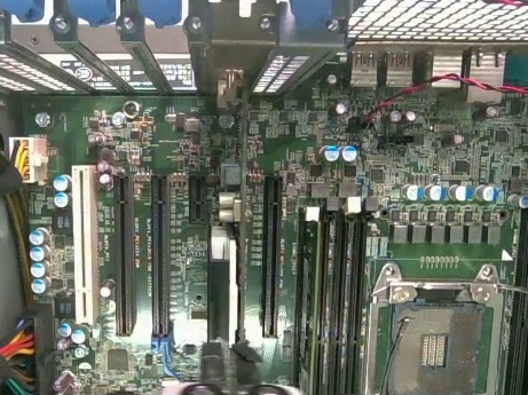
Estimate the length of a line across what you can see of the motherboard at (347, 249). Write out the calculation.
Physical span: about 27.2 cm
Edges: (33, 235), (518, 257)
Span in pixels = sqrt((518 - 33)^2 + (257 - 235)^2) = 485 px
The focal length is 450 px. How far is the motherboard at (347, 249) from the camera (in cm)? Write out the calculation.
Distance = focal length * physical span / span in pixels = 450 * 27.2 / 485 = 25.2 cm
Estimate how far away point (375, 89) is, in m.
0.239
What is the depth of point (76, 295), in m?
0.245
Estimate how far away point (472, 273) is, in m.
0.253
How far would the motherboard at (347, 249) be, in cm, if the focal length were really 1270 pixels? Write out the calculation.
Distance = focal length * physical span / span in pixels = 1270 * 27.2 / 485 = 71.2 cm
